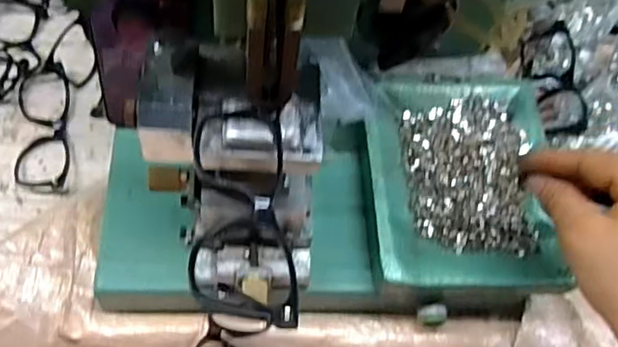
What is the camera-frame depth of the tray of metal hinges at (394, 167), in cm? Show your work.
Edge pixels: (468, 82), (468, 289)
True size across the view ≈ 17.5 cm
Apparent size = 289 − 82 = 207 px
Focal length ≈ 560 px
Distance = focal length × true size / apparent size = 560 × 17.5 / 207 = 47.3 cm
